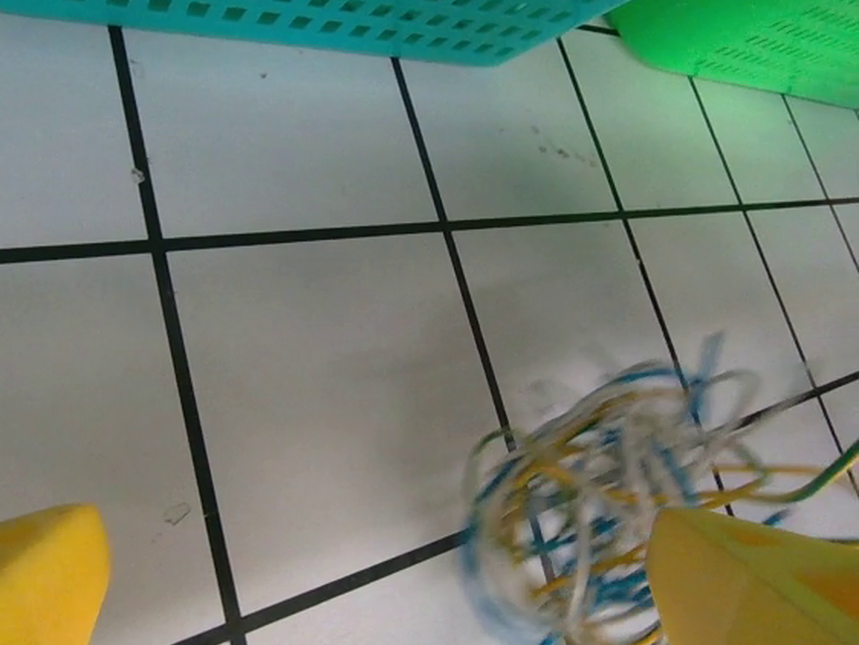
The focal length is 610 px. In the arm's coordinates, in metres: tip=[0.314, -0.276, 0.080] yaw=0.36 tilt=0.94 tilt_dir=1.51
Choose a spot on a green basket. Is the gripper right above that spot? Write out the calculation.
Green basket: at (742, 22)
Going straight down, the gripper lands at: (237, 540)
Offset right in the picture ≈ 0.190 m
Offset up in the picture ≈ 0.214 m
Picture right, in the arm's axes = (cos(yaw), sin(yaw)) = (cos(0.36), sin(0.36)) = (0.936, 0.352)
Picture up, in the arm's axes = (-sin(yaw), cos(yaw)) = (-0.352, 0.936)
Move = offset right × picture right + offset up × picture up = 0.190 × (0.936, 0.352) + 0.214 × (-0.352, 0.936) = (0.103, 0.267) m
Target = tip + move = (0.314, -0.276) + (0.103, 0.267) = (0.417, -0.009) m
Length of the move = √(0.103² + 0.267²) = 0.286 m
Lined up (within 0.02 m)? 0.286 ≥ 0.02, so no
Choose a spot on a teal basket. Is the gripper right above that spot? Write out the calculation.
Teal basket: at (453, 3)
Going straight down, the gripper lands at: (237, 540)
Offset right in the picture ≈ 0.039 m
Offset up in the picture ≈ 0.154 m
Picture right, in the arm's axes = (cos(yaw), sin(yaw)) = (cos(0.36), sin(0.36)) = (0.936, 0.352)
Picture up, in the arm's axes = (-sin(yaw), cos(yaw)) = (-0.352, 0.936)
Move = offset right × picture right + offset up × picture up = 0.039 × (0.936, 0.352) + 0.154 × (-0.352, 0.936) = (-0.018, 0.158) m
Target = tip + move = (0.314, -0.276) + (-0.018, 0.158) = (0.296, -0.118) m
Length of the move = √((-0.018)² + 0.158²) = 0.159 m
Lined up (within 0.02 m)? 0.159 ≥ 0.02, so no
